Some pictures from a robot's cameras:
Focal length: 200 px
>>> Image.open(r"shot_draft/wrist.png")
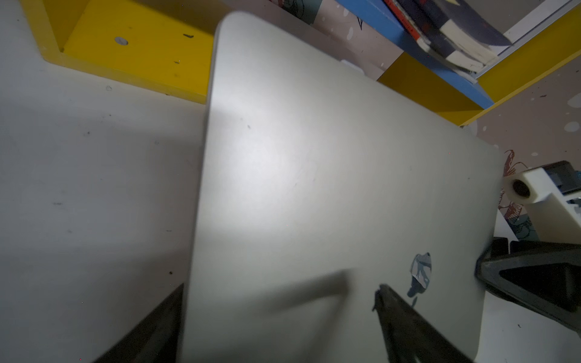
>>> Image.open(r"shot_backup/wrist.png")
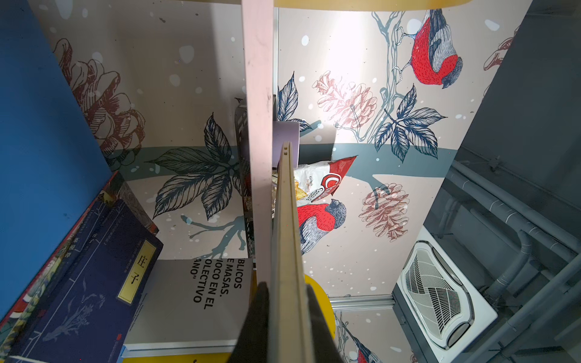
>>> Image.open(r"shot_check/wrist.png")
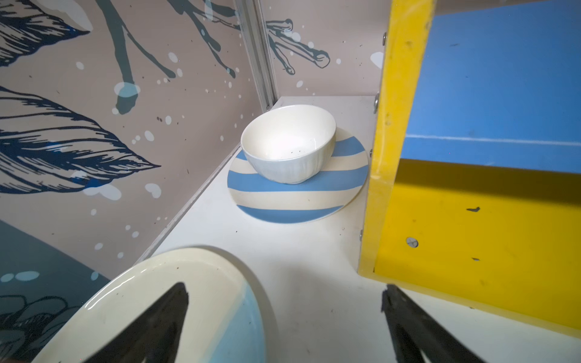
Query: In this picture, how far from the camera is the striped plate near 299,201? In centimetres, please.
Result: 25.6 centimeters
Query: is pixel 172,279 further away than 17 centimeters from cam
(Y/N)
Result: Y
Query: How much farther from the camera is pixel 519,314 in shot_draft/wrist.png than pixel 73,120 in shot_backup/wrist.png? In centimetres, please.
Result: 6.5 centimeters
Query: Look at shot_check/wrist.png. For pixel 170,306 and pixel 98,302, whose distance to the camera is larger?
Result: pixel 98,302
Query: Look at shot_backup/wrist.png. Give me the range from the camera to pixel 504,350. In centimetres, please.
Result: 152.1 centimeters
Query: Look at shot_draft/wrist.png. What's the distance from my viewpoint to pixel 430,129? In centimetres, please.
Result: 13.6 centimeters
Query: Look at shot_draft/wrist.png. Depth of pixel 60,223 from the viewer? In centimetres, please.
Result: 12.2 centimeters
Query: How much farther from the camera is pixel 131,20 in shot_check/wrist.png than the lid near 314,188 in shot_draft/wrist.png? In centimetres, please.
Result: 17.1 centimeters
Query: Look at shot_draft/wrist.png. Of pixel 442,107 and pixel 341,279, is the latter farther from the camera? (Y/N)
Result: N
